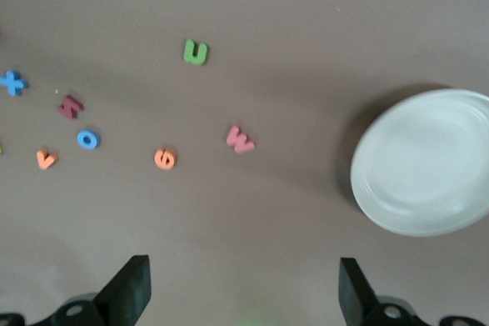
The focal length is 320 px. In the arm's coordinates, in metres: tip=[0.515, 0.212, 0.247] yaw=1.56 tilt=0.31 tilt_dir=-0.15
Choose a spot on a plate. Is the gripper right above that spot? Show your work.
Plate: at (437, 160)
Where the gripper would land: (266, 111)
Gap right in the picture ≈ 0.216 m
Gap up in the picture ≈ -0.063 m
Picture right, in the arm's axes = (cos(yaw), sin(yaw)) = (cos(1.56), sin(1.56)) = (0.011, 1.000)
Picture up, in the arm's axes = (-sin(yaw), cos(yaw)) = (-1.000, 0.011)
Move = gap right · picture right + gap up · picture up = 0.216 · (0.011, 1.000) + (-0.063) · (-1.000, 0.011) = (0.065, 0.215) m
Goal = tip + move = (0.515, 0.212) + (0.065, 0.215) = (0.580, 0.427) m
Length of the move = √(0.065² + 0.215²) = 0.225 m
Lined up (within 0.02 m)? 0.225 ≥ 0.02, so no
